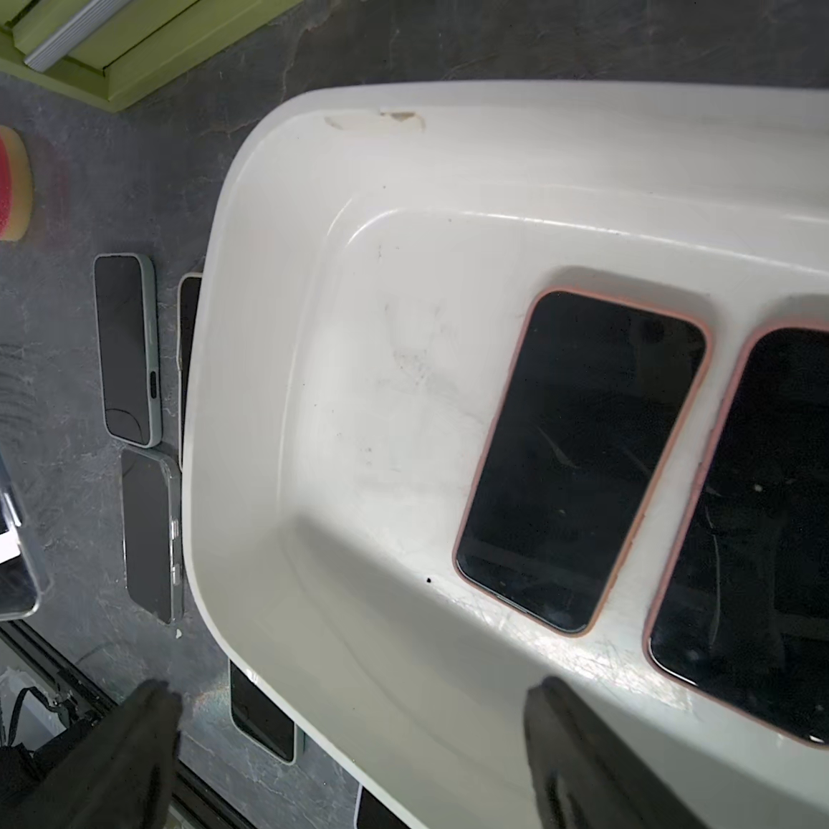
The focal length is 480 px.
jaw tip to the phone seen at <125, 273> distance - 38.9cm.
